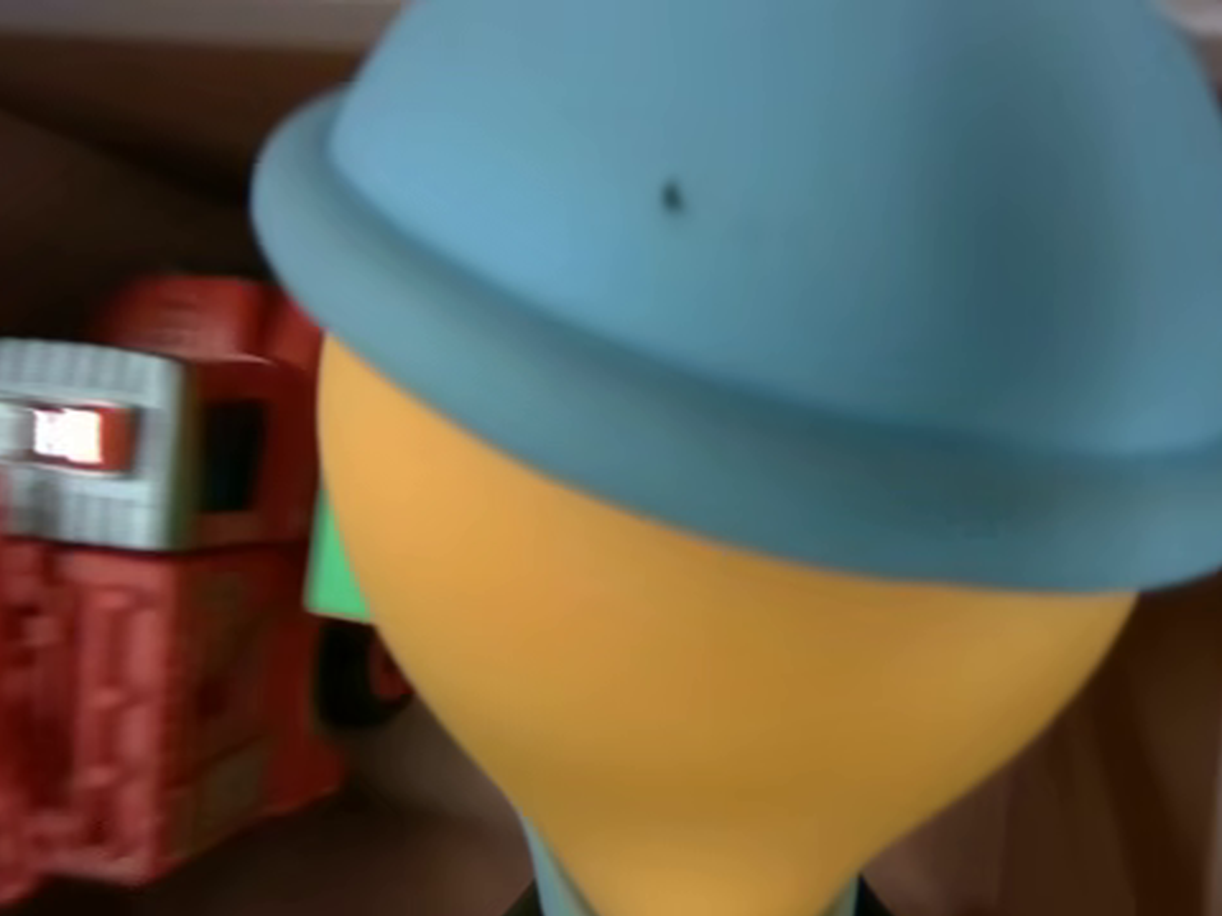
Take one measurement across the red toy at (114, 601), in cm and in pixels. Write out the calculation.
Real span ≈ 7.7 cm
Edges: (51, 342), (178, 860)
Apparent span = √((178 - 51)² + (860 - 342)²) = 533 px
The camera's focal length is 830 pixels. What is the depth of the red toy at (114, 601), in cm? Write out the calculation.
Depth = focal length × real span / apparent span = 830 × 7.7 / 533 = 12.0 cm
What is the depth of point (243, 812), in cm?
13.2
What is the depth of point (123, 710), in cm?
11.7
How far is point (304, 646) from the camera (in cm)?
14.2
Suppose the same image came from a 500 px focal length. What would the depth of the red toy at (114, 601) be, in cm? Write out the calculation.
Depth = focal length × real span / apparent span = 500 × 7.7 / 533 = 7.2 cm
